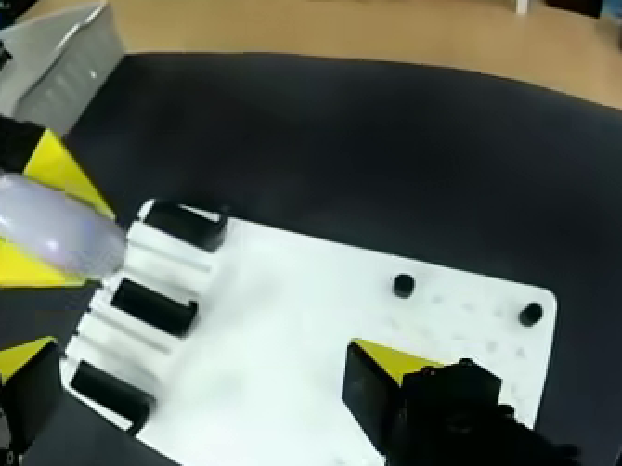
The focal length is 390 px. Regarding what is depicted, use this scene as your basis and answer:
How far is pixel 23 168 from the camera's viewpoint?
0.122 metres

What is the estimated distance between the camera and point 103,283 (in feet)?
0.849

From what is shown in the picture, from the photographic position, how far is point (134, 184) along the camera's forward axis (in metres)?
0.306

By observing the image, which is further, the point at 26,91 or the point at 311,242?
the point at 26,91

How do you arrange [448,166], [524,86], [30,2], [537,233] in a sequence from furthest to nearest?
[30,2]
[524,86]
[448,166]
[537,233]

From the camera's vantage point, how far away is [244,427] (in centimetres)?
19.9

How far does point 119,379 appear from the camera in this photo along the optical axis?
7.99 inches

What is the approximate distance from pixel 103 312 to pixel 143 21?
2.271 metres

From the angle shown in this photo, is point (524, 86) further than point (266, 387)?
Yes

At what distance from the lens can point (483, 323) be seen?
20.7 centimetres

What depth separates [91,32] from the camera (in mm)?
351

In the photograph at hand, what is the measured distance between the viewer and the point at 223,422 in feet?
0.663

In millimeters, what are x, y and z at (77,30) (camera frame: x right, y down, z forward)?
(-242, -221, 328)

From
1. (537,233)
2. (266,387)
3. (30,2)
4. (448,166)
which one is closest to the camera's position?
(266,387)

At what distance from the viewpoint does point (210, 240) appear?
244 millimetres

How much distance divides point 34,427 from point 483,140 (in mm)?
302

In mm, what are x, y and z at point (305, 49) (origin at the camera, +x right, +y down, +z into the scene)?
(4, -755, 1509)

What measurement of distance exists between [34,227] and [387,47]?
1.577m

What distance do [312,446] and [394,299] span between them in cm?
9.3

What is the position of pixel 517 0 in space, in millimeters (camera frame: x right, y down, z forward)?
(1022, -1004, 1398)

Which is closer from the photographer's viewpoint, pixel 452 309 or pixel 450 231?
pixel 452 309

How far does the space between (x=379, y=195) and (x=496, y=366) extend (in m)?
0.134

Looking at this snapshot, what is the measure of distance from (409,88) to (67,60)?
345 mm
